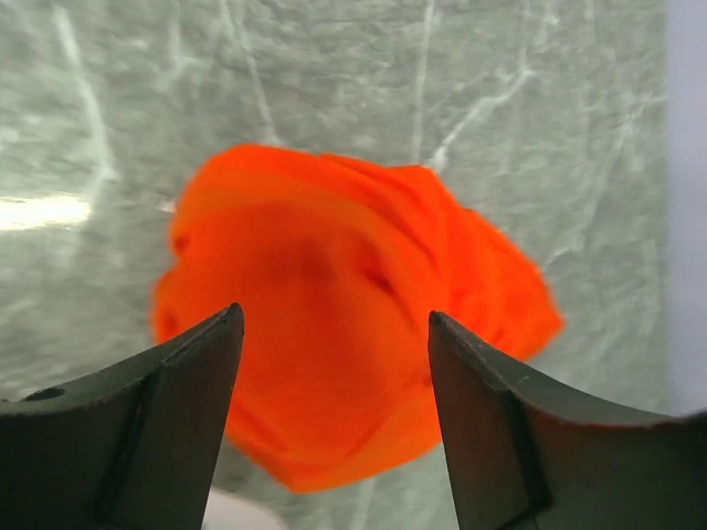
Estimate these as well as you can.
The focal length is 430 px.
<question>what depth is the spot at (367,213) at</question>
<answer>28.3 centimeters</answer>
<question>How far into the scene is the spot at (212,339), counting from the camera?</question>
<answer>11.8 centimeters</answer>
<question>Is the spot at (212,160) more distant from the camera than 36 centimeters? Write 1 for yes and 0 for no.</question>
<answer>0</answer>
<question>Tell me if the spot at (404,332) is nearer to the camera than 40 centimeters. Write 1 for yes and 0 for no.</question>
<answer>1</answer>
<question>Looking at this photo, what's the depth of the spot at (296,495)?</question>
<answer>35.1 centimeters</answer>
